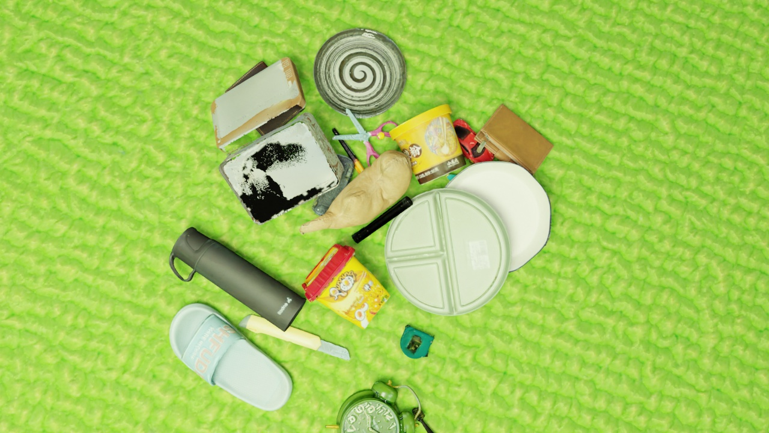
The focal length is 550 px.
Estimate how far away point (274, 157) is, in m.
0.90
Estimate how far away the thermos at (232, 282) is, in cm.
97.1
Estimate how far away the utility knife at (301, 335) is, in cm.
98.8
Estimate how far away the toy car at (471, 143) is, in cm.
104.8
